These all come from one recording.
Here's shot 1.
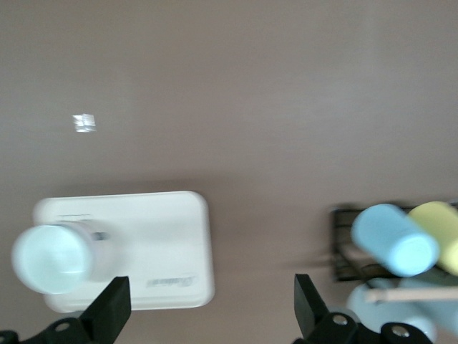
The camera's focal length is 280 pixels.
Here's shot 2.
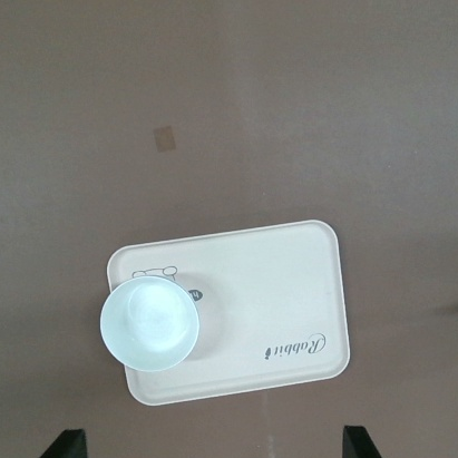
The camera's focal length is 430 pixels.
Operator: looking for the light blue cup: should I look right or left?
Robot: Left.
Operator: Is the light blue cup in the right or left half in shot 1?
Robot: Right.
